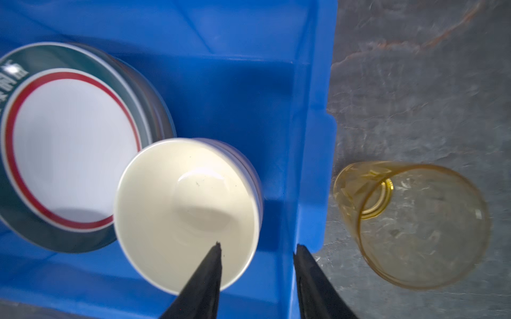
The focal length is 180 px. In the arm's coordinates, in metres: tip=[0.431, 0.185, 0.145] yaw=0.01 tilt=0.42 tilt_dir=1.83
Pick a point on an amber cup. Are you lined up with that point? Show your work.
Amber cup: pixel (415, 226)
Spot straight below the gripper: (261, 227)
Gap right in the image ~ 0.172 m
Gap up in the image ~ -0.038 m
Image right, in the arm's axes = (cos(yaw), sin(yaw)) = (cos(0.01), sin(0.01)) = (1.000, 0.010)
Image up, in the arm's axes = (-sin(yaw), cos(yaw)) = (-0.010, 1.000)
Move = gap right * image right + gap up * image up = 0.172 * (1.000, 0.010) + (-0.038) * (-0.010, 1.000) = (0.172, -0.036) m
Target = tip + move = (0.431, 0.185) + (0.172, -0.036) = (0.603, 0.149) m
Length of the move = sqrt(0.172**2 + (-0.036)**2) = 0.176 m
Lined up (within 0.02 m)? 0.176 >= 0.02, so no
